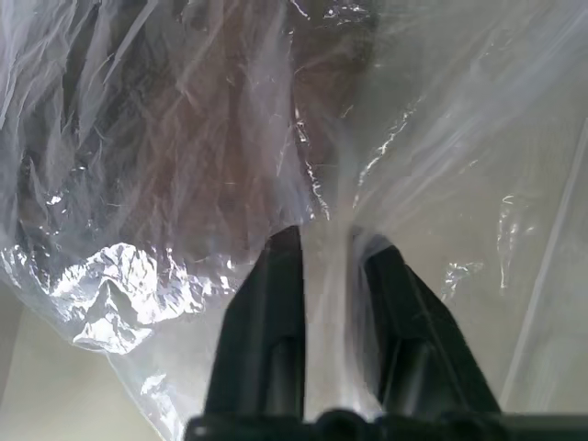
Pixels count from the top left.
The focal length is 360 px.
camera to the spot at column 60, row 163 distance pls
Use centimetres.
14.1
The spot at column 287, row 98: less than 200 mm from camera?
Yes.
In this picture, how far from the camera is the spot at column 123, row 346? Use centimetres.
14.4
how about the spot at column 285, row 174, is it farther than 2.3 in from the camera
Yes.
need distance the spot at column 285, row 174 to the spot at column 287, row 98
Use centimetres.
2.5
